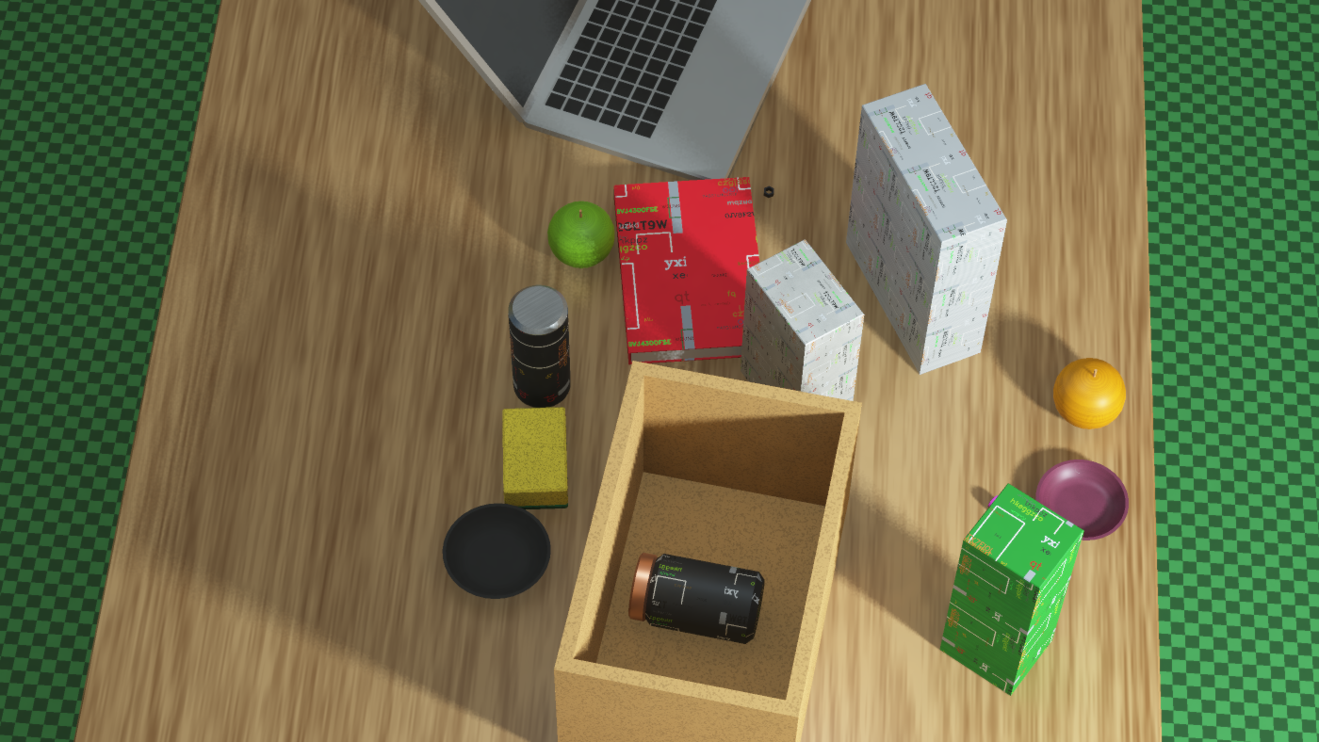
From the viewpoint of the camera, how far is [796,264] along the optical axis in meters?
2.434

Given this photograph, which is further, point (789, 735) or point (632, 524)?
point (632, 524)

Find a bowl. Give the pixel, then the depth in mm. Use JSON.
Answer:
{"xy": [496, 551], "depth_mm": 2469}

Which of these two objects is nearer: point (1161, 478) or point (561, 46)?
point (561, 46)

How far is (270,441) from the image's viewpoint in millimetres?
2532

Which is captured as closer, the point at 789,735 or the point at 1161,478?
the point at 789,735

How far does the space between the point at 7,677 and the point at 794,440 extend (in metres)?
1.300

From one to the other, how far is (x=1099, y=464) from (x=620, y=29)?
0.666m

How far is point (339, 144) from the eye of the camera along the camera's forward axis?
8.892 ft

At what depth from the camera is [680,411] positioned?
241.2cm

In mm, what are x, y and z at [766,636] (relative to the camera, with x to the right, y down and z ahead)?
(94, 233, 2429)

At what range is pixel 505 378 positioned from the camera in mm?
2570

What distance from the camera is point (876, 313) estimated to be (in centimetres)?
261.2

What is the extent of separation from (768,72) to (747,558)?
542 mm

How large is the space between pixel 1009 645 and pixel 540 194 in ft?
2.202

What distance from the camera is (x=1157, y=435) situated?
3493mm

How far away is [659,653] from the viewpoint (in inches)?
95.24

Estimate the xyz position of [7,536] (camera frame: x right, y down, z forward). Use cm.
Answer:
(-80.2, 20.3, 340.3)

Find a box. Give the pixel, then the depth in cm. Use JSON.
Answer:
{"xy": [800, 326], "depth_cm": 240.0}
